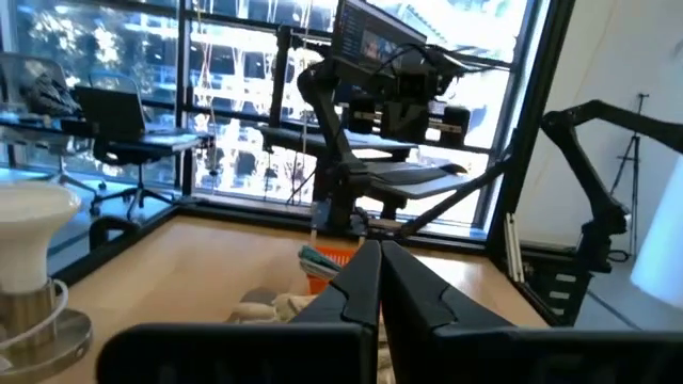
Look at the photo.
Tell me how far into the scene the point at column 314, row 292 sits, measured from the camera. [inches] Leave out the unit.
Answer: 18.8
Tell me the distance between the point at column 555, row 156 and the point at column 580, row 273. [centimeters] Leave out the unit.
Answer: 299.0
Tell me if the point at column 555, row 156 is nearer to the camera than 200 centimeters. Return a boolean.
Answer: False
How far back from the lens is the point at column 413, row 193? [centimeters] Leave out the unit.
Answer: 100.4
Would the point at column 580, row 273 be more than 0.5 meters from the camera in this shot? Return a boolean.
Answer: True
